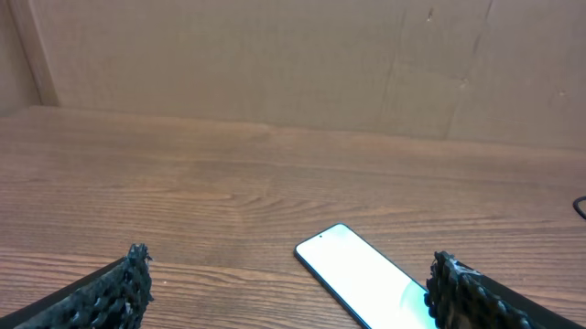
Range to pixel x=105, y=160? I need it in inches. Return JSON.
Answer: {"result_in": 17.9}
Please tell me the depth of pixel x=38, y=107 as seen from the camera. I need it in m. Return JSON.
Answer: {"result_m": 0.610}
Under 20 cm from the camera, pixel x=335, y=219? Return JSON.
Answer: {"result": false}
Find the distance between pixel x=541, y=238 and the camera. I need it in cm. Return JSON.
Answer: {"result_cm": 37.1}
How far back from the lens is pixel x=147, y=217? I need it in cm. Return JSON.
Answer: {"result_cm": 35.3}
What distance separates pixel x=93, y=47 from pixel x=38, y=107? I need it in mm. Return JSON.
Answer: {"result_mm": 187}
